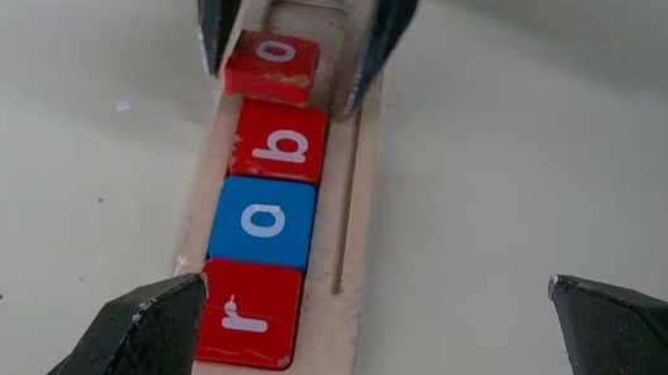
Q: How wide is the blue block where the fingers would close on it? Tell me briefly.
A: 3.1 cm
Q: How much distance separates the camera from the red tile at pixel x=250, y=314? Answer in a sentence.
A: I'd estimate 14.6 cm.
